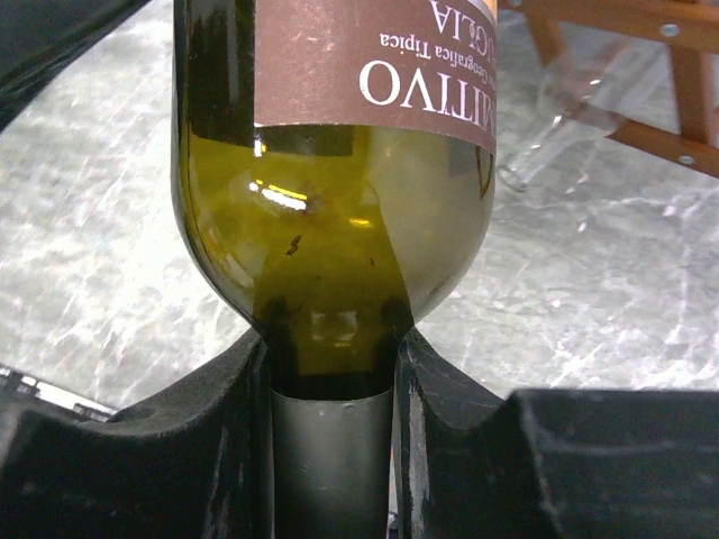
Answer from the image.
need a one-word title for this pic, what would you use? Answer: Wine
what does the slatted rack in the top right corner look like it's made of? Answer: It looks like brown wood, held together with metal screws.
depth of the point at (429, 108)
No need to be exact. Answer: 9 centimeters
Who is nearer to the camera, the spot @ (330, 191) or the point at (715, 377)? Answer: the spot @ (330, 191)
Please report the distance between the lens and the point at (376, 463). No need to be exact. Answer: 11 centimeters
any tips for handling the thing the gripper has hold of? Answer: It's glass, so keep a firm but gentle grip on the neck and don't let it knock against anything.
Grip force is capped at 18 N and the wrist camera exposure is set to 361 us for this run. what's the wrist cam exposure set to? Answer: The wrist camera exposure is set to 361 us.
